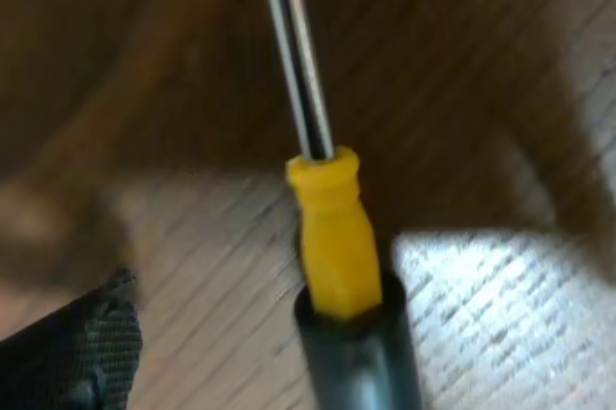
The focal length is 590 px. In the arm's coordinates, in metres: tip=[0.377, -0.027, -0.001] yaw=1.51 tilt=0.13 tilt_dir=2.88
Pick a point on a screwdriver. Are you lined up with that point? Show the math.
Screwdriver: pixel (351, 320)
Where the gripper would land: (383, 335)
Offset right in the image ≈ -0.004 m
Offset up in the image ≈ 0.007 m
Image right, in the arm's axes = (cos(yaw), sin(yaw)) = (cos(1.51), sin(1.51)) = (0.061, 0.998)
Image up, in the arm's axes = (-sin(yaw), cos(yaw)) = (-0.998, 0.061)
Move = offset right · image right + offset up · image up = -0.004 · (0.061, 0.998) + 0.007 · (-0.998, 0.061) = (-0.007, -0.004) m
Target = tip + move = (0.377, -0.027) + (-0.007, -0.004) = (0.370, -0.031) m
Length of the move = √((-0.007)² + (-0.004)²) = 0.008 m
Lined up (within 0.02 m)? 0.008 < 0.02, so yes
